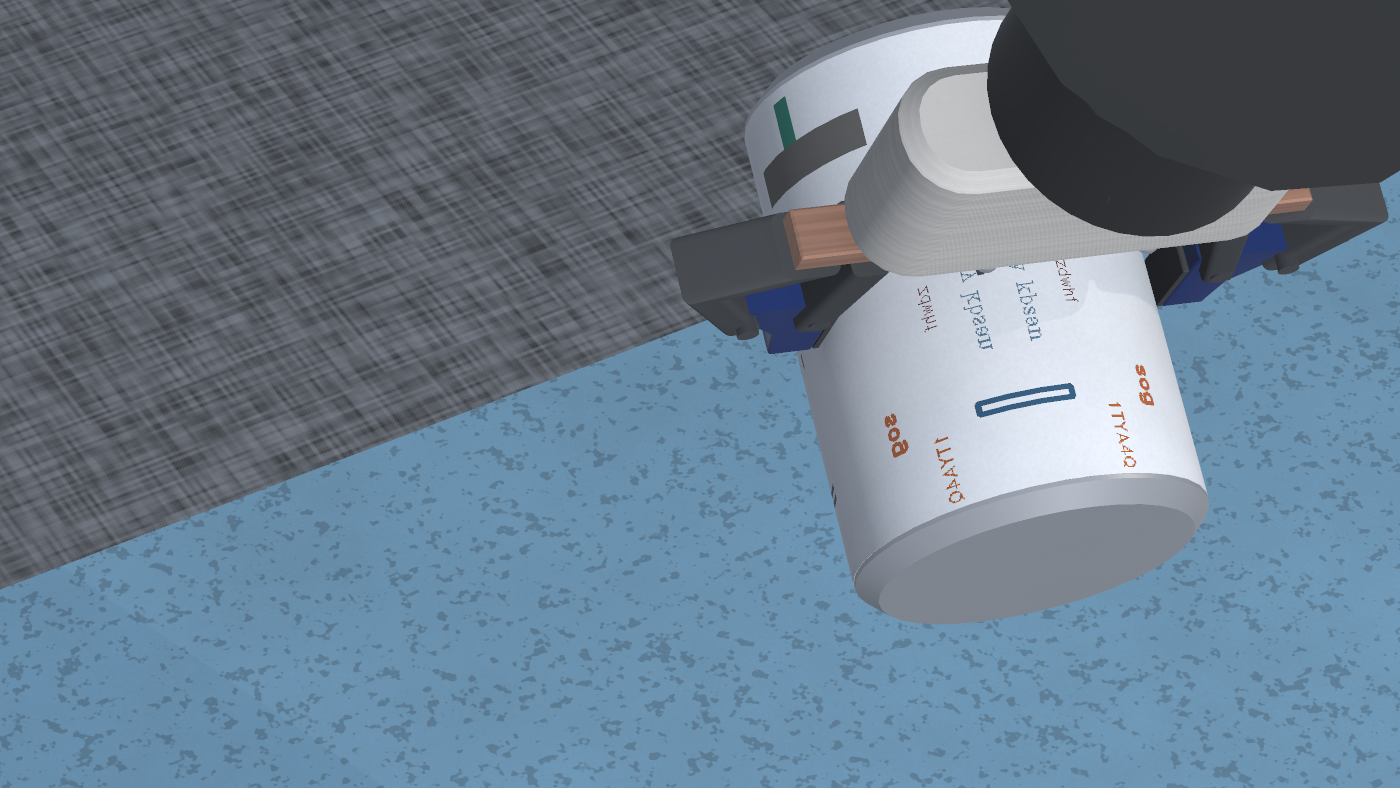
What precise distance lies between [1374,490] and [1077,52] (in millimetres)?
385

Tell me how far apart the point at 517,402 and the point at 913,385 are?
0.232 metres

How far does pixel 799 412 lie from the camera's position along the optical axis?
1.221 metres

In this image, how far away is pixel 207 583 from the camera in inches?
46.15

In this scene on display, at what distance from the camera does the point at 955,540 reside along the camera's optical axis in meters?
0.999

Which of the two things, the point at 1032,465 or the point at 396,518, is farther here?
the point at 396,518

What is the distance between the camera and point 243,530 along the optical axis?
1186 mm

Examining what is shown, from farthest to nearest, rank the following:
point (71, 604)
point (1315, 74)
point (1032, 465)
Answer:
1. point (71, 604)
2. point (1032, 465)
3. point (1315, 74)

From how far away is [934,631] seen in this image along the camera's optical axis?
116.5 cm

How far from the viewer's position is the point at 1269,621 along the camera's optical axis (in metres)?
1.170

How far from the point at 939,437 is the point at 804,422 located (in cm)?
21.9

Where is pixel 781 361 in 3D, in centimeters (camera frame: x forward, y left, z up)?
(123.4, -2.0, 0.8)

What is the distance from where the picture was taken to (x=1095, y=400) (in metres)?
1.002

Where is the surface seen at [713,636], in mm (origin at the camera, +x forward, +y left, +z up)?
(1163, -3, -56)

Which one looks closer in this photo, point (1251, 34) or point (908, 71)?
point (1251, 34)

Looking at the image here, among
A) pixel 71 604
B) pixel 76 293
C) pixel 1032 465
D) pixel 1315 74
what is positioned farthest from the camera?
pixel 76 293

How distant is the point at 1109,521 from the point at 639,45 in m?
1.604

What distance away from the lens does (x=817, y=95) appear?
103.0 centimetres

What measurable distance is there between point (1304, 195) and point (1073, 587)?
3.89 inches

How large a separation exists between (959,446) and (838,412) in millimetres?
33

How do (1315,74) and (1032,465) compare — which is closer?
(1315,74)

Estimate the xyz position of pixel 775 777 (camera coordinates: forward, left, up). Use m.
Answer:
(1.130, -0.017, -0.086)

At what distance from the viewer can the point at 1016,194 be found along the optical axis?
0.946m
